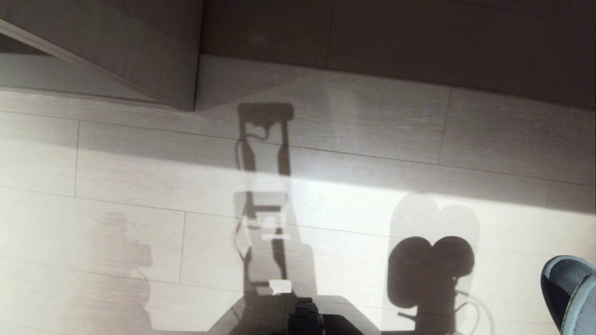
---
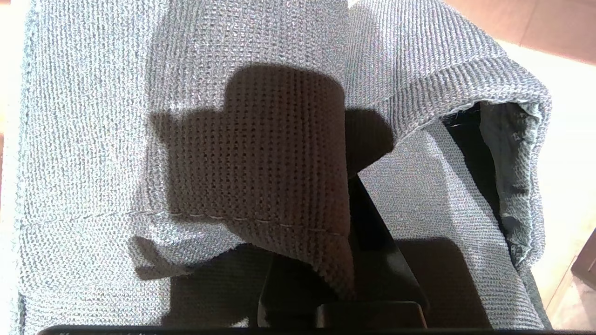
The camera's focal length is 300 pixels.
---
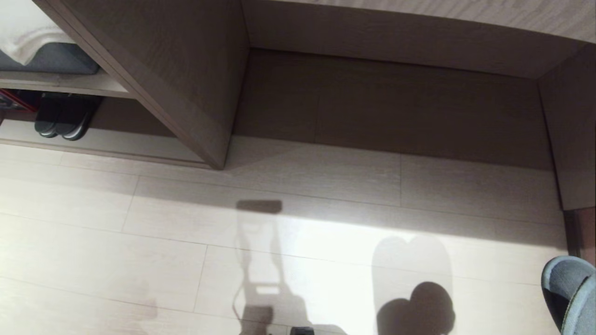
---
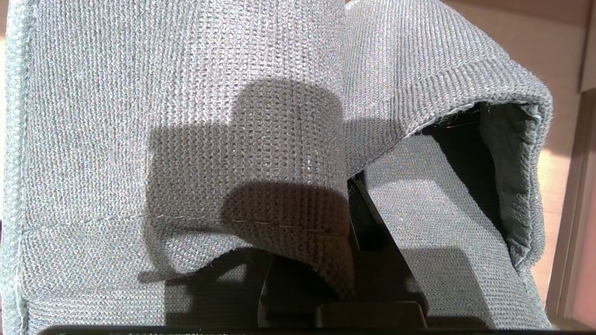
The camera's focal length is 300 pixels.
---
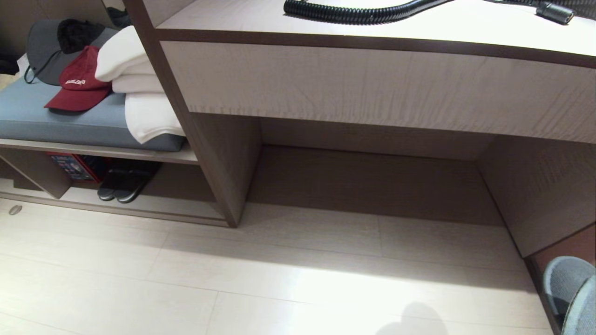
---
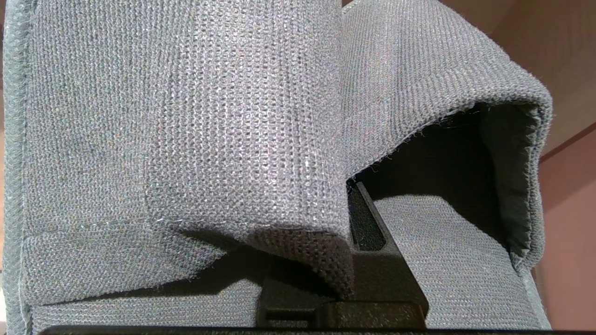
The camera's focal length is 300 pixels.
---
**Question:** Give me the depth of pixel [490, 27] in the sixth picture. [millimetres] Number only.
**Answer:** 950

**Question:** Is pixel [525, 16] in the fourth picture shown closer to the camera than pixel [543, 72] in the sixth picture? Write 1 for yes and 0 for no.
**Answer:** 1

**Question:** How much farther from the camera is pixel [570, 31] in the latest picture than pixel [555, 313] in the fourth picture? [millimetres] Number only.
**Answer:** 90

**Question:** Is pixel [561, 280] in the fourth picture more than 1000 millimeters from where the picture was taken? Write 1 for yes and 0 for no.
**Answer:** 0

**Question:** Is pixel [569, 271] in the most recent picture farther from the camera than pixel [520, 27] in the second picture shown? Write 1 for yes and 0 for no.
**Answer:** 1

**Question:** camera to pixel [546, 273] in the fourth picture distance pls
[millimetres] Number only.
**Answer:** 583

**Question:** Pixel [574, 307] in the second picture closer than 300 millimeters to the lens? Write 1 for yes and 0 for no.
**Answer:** 0

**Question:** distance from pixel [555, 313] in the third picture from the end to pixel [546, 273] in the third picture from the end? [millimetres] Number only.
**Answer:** 72

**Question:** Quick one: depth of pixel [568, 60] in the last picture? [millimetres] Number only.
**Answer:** 644

